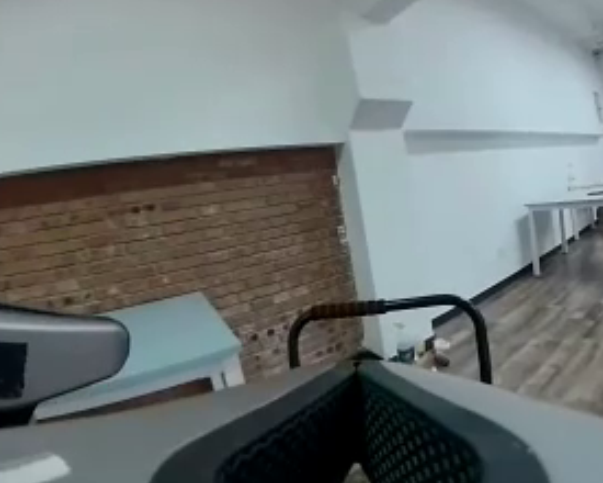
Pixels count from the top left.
### Estimate the distance from the camera to the surface at (452, 170). Tell me briefly.
Maybe 223 cm.

### i need the depth for the surface at (569, 104)
Tell me briefly.
Maybe 306 cm.

### In this picture, how far from the camera is the surface at (573, 273)? Tell me briefly.
Approximately 234 cm.

### Give the 3D distance separating the surface at (290, 218) and the surface at (569, 104). Answer in a sentence.
The distance is about 397 cm.

### How far into the scene is the surface at (290, 218), counting from the camera? Tell me briefly.
175 cm from the camera.

### Where along the depth axis is the surface at (446, 367), counting from the camera? Tell me briefly.
168 cm from the camera.

### Along the viewing direction, how far away is the surface at (437, 290)? Answer in a sentence.
That's 219 cm.

